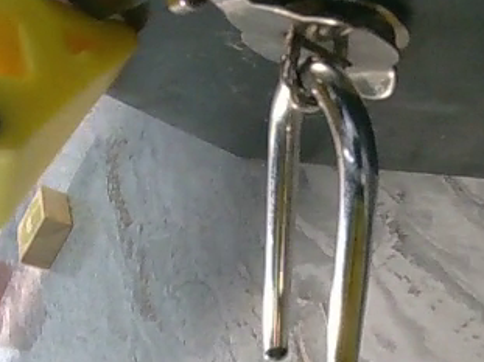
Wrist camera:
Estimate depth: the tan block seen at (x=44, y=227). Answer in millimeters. 289 mm
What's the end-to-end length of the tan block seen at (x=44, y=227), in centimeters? 4.0 cm
